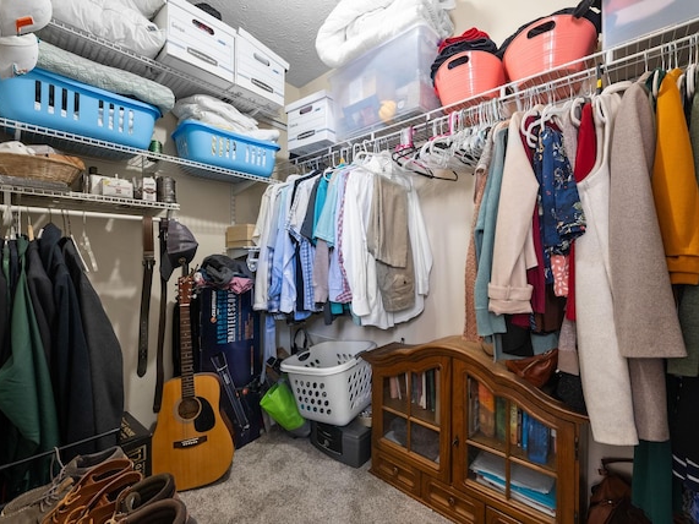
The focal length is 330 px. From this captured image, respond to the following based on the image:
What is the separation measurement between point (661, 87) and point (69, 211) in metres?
2.20

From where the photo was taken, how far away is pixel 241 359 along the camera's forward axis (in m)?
1.93

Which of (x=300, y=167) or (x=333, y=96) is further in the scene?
(x=300, y=167)

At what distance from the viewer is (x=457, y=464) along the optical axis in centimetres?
133

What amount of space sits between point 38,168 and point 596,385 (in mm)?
1980

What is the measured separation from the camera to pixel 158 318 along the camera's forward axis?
1.91 meters

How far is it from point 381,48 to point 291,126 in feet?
2.40

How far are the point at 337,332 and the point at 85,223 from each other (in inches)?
61.3

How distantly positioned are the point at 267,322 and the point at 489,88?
1707mm

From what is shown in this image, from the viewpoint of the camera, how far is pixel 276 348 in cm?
230

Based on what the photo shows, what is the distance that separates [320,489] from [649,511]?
1.21 m

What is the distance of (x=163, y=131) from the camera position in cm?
197

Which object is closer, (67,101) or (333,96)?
(67,101)

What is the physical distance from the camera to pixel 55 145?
5.03 ft

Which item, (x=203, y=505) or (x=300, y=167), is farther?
(x=300, y=167)

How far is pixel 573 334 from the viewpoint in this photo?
95 centimetres

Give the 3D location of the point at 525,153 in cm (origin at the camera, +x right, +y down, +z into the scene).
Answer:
(55, -34, 102)

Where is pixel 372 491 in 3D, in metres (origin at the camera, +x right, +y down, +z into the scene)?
(0.11, 1.06, 1.51)

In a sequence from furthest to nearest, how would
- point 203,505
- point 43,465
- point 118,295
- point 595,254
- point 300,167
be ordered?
point 300,167 → point 118,295 → point 203,505 → point 43,465 → point 595,254

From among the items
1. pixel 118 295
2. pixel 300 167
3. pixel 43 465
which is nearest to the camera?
pixel 43 465

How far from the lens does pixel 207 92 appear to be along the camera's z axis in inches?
74.1

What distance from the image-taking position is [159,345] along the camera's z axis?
1715 mm

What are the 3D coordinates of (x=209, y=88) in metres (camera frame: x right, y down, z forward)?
(-0.78, -0.97, 1.81)
